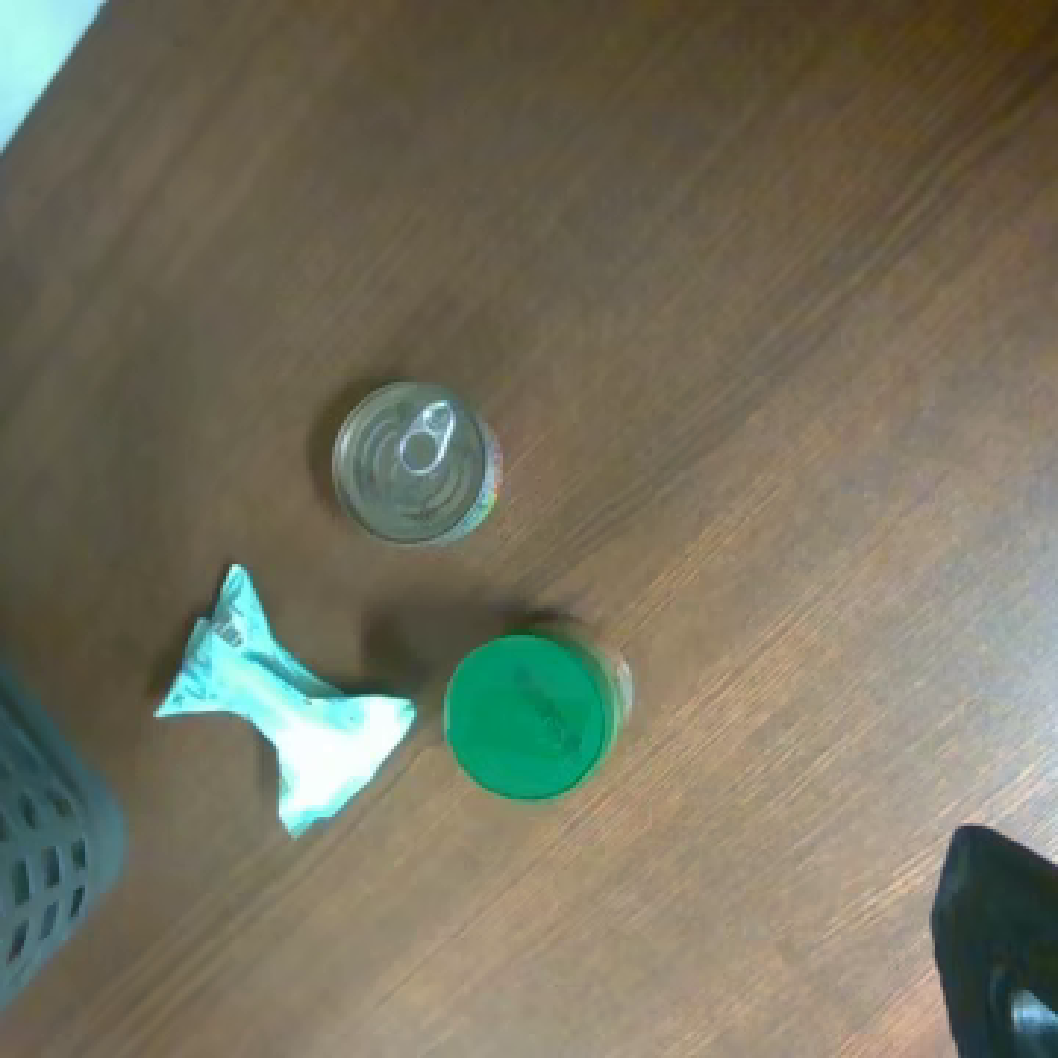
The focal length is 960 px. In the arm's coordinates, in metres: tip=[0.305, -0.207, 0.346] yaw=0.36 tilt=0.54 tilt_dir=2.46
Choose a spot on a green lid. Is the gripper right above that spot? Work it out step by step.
Green lid: pixel (527, 695)
Going straight down, the gripper lands at: (682, 627)
Gap right in the image: about -0.054 m
Gap up in the image: about -0.021 m
Image right, in the arm's axes = (cos(yaw), sin(yaw)) = (cos(0.36), sin(0.36)) = (0.936, 0.352)
Image up, in the arm's axes = (-sin(yaw), cos(yaw)) = (-0.352, 0.936)
Move = gap right * image right + gap up * image up = -0.054 * (0.936, 0.352) + (-0.021) * (-0.352, 0.936) = (-0.043, -0.039) m
Goal = tip + move = (0.305, -0.207) + (-0.043, -0.039) = (0.262, -0.246) m
Length of the move = sqrt((-0.043)^2 + (-0.039)^2) = 0.058 m
Lined up (within 0.02 m)? 0.058 >= 0.02, so no
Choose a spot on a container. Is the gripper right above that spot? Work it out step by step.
Container: pixel (415, 445)
Going straight down, the gripper lands at: (682, 627)
Gap right in the image: about -0.118 m
Gap up in the image: about 0.083 m
Image right, in the arm's axes = (cos(yaw), sin(yaw)) = (cos(0.36), sin(0.36)) = (0.936, 0.352)
Image up, in the arm's axes = (-sin(yaw), cos(yaw)) = (-0.352, 0.936)
Move = gap right * image right + gap up * image up = -0.118 * (0.936, 0.352) + 0.083 * (-0.352, 0.936) = (-0.140, 0.036) m
Goal = tip + move = (0.305, -0.207) + (-0.140, 0.036) = (0.165, -0.171) m
Length of the move = sqrt((-0.140)^2 + 0.036^2) = 0.145 m
Lined up (within 0.02 m)? 0.145 >= 0.02, so no
